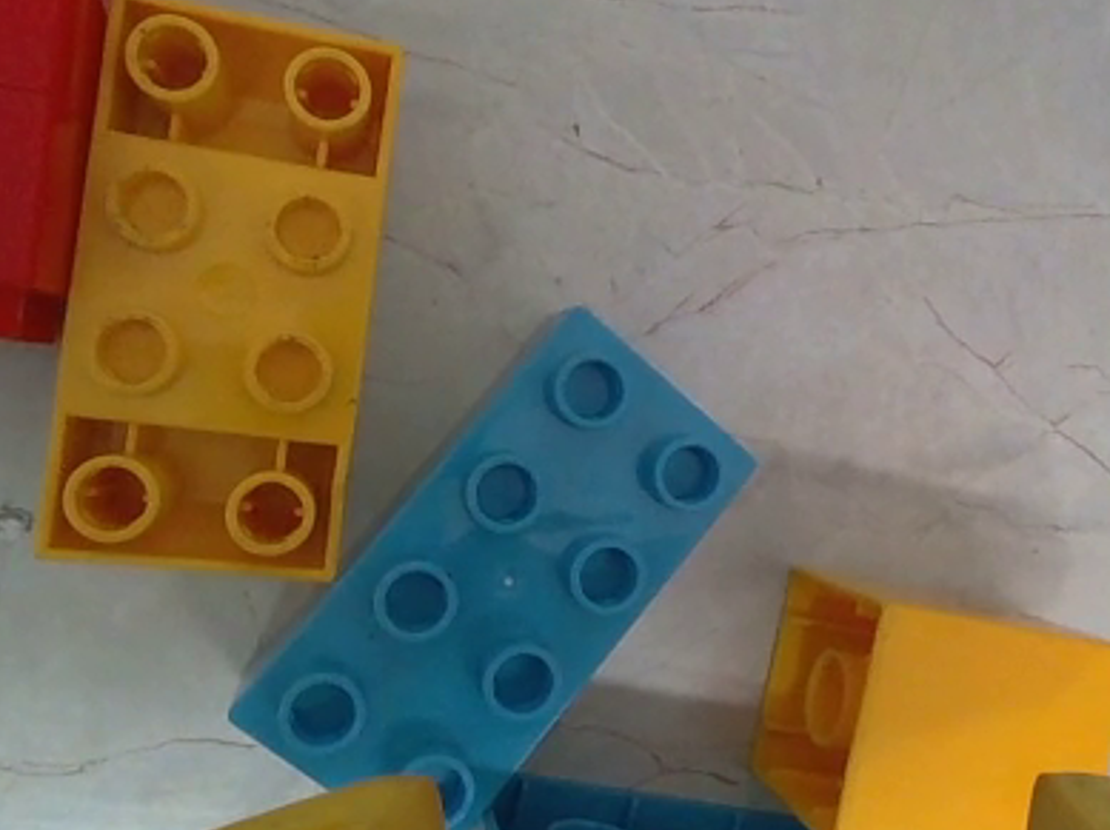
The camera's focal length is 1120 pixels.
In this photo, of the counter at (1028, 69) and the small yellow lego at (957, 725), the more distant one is the counter.
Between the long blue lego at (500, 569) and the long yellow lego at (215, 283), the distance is 4.6 centimeters.
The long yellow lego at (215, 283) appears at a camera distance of 12.5 centimeters.
